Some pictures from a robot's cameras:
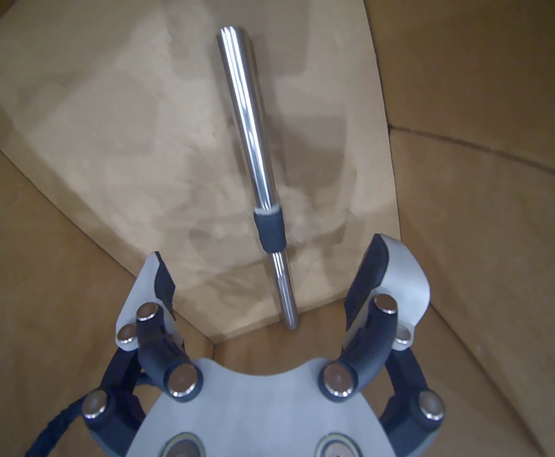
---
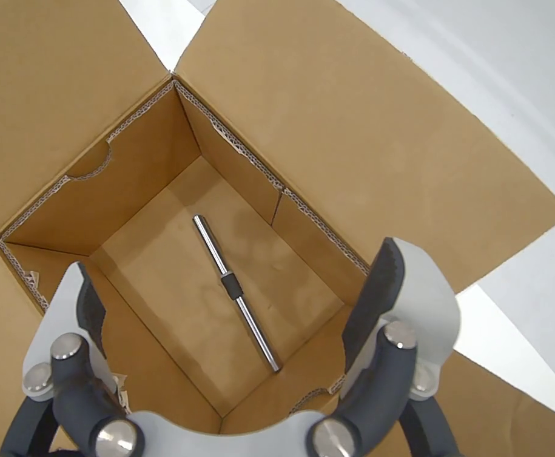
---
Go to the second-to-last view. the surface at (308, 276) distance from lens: 19.2 centimetres.
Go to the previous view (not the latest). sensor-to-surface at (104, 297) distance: 14.2 centimetres.
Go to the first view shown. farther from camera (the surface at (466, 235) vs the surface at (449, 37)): The surface at (466, 235).
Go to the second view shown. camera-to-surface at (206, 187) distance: 40.4 centimetres.
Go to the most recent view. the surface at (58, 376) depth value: 6.6 centimetres.
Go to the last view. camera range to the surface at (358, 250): 23.5 centimetres.
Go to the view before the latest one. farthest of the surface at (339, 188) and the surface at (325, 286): The surface at (325, 286).
